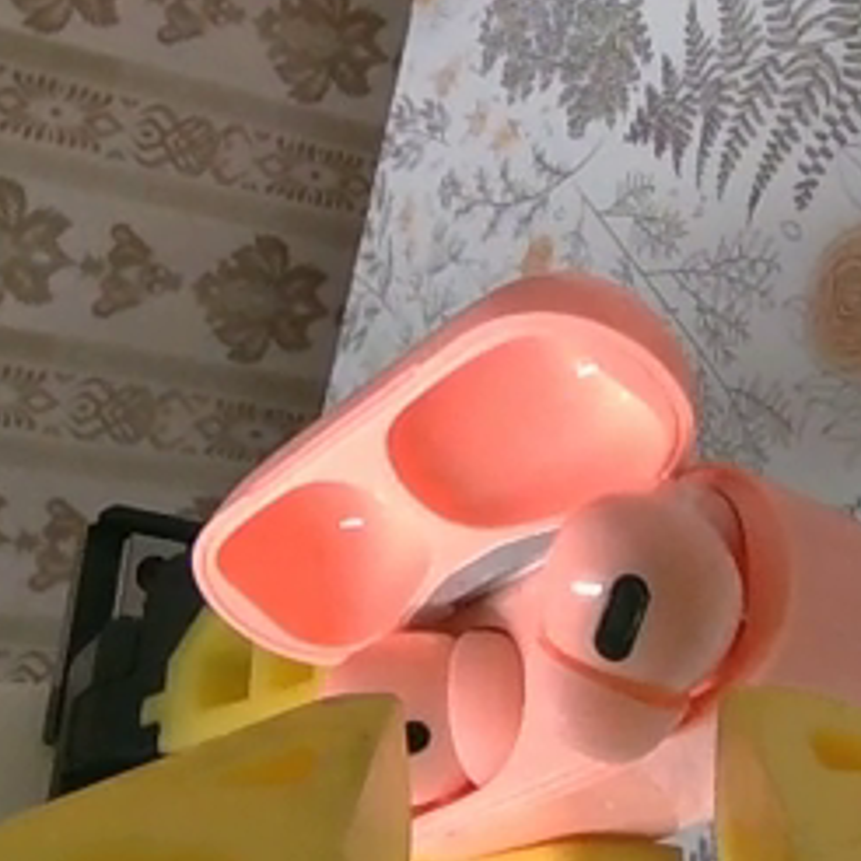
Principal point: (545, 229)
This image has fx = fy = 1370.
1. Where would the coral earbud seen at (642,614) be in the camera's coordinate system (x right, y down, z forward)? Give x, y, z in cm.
(0.7, 2.7, 9.7)
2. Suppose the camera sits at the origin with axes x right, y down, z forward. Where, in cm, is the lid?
(0.0, 1.4, 11.3)
